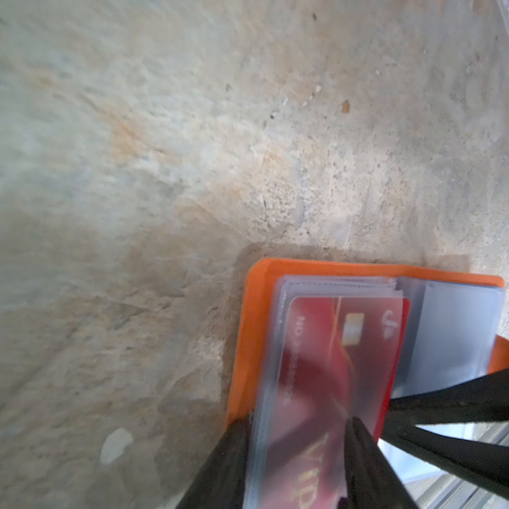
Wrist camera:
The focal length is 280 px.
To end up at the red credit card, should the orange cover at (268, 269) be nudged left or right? right
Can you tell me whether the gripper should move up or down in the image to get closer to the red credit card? up
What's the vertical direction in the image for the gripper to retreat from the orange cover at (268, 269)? down
